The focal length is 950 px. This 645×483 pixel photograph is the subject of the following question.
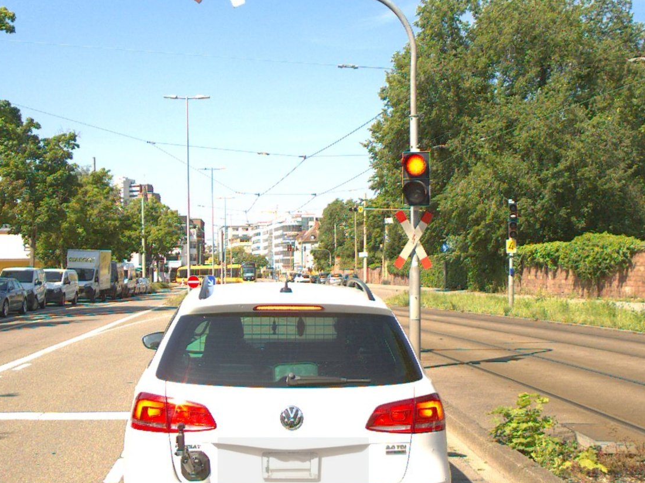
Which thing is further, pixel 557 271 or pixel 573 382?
pixel 557 271

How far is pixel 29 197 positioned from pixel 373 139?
21749mm

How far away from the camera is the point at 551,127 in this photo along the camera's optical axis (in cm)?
5265

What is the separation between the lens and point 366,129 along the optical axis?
60.1 meters

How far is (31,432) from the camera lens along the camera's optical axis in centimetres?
898

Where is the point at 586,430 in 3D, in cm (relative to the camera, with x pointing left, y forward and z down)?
(-226, 825, 155)

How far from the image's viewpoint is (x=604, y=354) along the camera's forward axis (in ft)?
51.3

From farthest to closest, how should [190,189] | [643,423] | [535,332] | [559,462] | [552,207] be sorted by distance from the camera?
[552,207]
[190,189]
[535,332]
[643,423]
[559,462]

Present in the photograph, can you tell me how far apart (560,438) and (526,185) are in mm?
45163

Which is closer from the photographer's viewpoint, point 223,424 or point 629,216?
point 223,424

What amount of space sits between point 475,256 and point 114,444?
4868cm

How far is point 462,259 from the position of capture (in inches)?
2281

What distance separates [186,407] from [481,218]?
161ft

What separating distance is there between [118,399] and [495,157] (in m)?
42.6

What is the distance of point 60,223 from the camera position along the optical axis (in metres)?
54.6

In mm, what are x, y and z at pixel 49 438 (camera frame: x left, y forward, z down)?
(2521, 8579, 1738)

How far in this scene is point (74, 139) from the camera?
181 feet

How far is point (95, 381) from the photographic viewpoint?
13.1 meters

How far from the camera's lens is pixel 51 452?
7.91 m

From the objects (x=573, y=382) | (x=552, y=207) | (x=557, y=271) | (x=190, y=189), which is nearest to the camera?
(x=573, y=382)

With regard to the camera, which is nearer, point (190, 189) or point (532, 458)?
point (532, 458)

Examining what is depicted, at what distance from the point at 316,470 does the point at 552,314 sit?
23035 millimetres

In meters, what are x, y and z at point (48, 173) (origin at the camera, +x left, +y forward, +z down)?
(16.06, 54.85, -3.85)
